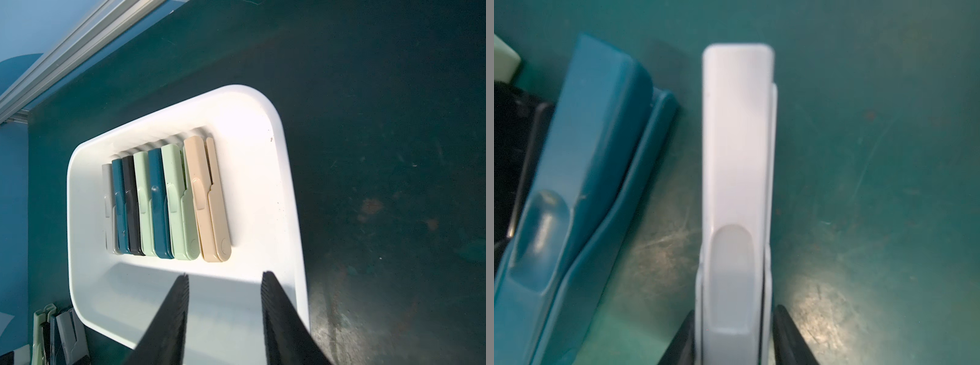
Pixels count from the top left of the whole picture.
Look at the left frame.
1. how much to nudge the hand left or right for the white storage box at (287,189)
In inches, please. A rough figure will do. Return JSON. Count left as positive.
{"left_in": -2}
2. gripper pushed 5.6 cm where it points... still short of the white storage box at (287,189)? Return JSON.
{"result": true}
